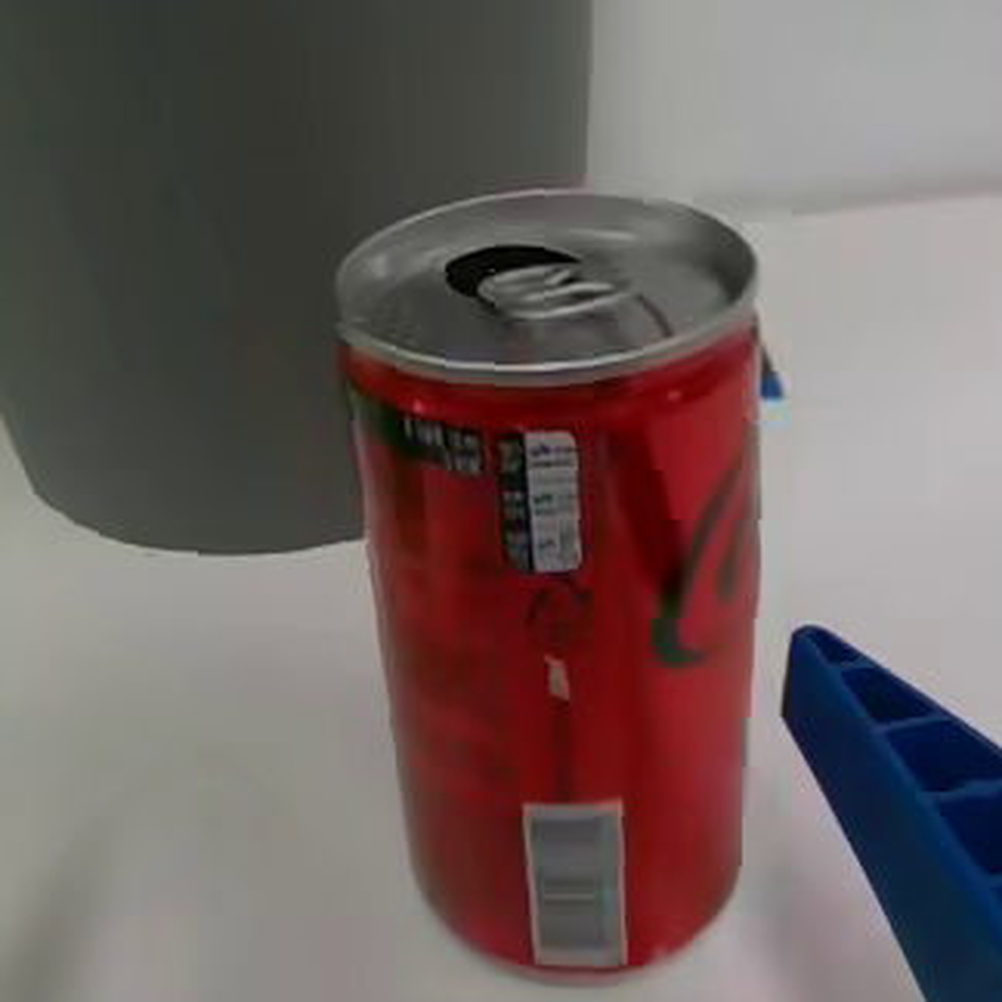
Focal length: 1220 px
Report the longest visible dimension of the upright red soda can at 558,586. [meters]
0.113
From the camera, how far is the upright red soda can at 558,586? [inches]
5.6
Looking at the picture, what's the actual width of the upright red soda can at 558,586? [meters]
0.050
